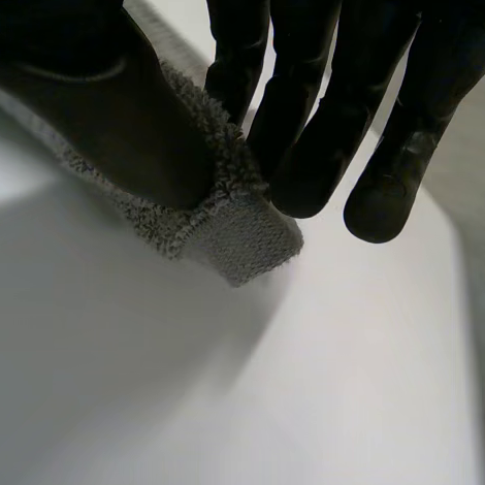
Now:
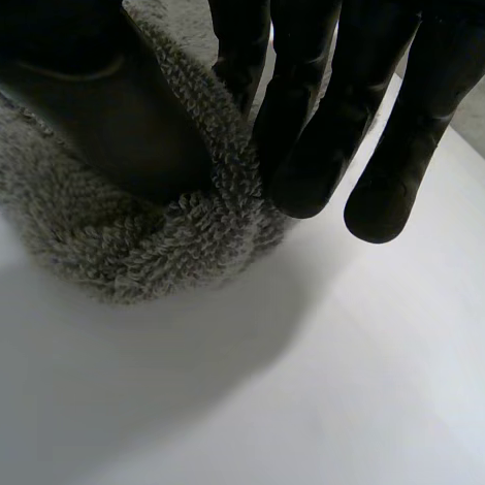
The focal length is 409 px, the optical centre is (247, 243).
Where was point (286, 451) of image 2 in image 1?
out of view
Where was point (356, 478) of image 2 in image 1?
out of view
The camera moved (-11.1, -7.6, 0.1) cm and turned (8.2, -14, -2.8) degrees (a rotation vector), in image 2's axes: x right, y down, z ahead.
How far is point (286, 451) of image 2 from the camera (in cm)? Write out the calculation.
In image 1: out of view, so can't triangulate
Depth by eye ~ 12.0 cm
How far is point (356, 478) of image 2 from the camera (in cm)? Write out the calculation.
In image 1: out of view, so can't triangulate
Depth by eye ~ 12.7 cm
